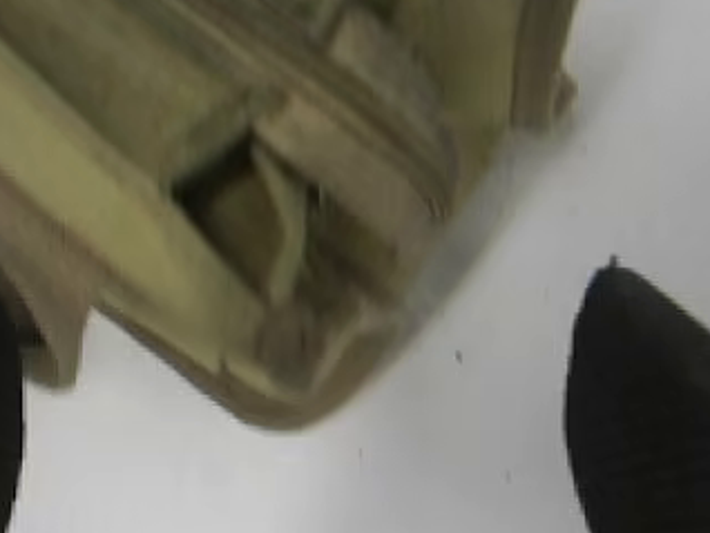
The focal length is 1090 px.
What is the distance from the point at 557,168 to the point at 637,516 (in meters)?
0.25

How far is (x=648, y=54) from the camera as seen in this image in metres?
0.36

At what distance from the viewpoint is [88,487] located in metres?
0.34

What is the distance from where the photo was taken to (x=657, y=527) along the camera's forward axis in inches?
4.01

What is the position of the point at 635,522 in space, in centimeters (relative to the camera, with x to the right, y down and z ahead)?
(2.6, 2.4, 10.7)

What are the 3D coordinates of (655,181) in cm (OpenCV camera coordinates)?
(9.4, -2.7, 34.8)

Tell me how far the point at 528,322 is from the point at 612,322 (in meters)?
0.24

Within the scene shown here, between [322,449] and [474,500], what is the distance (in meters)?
0.05

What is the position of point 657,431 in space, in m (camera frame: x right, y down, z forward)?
(0.026, 0.014, 0.100)

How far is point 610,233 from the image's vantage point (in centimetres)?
34.7

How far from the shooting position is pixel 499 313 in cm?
34.6

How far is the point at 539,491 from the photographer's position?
13.23 inches

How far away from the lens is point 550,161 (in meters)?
0.35

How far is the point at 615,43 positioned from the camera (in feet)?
1.17

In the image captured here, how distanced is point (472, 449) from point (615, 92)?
0.12 metres

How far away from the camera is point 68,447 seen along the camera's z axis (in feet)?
1.14
